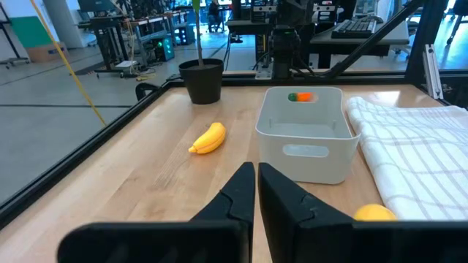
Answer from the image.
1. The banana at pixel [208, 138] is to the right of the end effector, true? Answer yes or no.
no
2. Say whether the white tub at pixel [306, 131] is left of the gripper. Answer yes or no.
no
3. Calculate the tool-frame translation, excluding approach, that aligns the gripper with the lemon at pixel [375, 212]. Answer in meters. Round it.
The sideways and vertical offset from the gripper's axis to the lemon at pixel [375, 212] is 0.14 meters right and 0.11 meters down.
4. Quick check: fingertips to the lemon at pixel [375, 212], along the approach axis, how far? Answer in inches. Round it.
4 inches along the approach axis.
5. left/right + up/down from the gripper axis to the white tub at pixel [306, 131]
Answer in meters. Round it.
The gripper should go 0.13 meters right and 0.10 meters down.
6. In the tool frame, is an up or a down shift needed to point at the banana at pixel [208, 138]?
To aim directly at the banana at pixel [208, 138], the end effector must shift, in its own frame, down.
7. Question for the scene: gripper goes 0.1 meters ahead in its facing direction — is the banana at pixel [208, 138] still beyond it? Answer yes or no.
yes
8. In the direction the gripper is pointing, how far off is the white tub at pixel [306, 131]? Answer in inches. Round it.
Approximately 13 inches.
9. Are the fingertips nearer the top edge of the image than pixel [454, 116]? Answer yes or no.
No.
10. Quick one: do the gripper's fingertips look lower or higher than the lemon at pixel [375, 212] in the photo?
The gripper's fingertips are higher in the photo.
